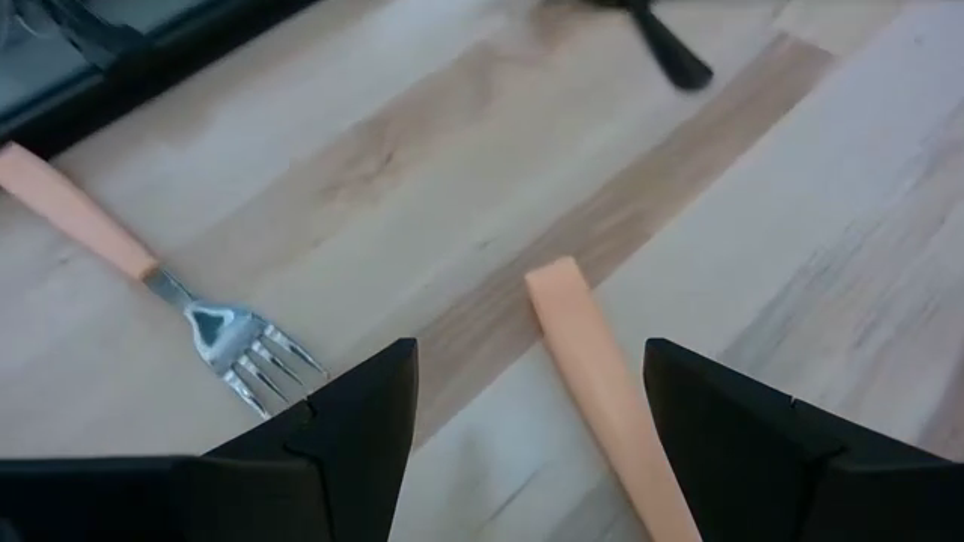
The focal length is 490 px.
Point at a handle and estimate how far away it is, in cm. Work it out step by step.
Location: (32, 179)
Edges: (62, 229), (88, 195)
Size in the image = √((88 - 62)² + (229 - 195)²) = 43 px
Physical size ≈ 1.7 cm
Depth = focal length · physical size / size in the image = 490 · 1.7 / 43 = 19.4 cm
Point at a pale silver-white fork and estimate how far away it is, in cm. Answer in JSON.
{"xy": [235, 337], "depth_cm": 17.4}
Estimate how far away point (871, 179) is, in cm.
17.9
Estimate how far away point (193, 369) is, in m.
0.170
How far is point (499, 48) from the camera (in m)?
0.235
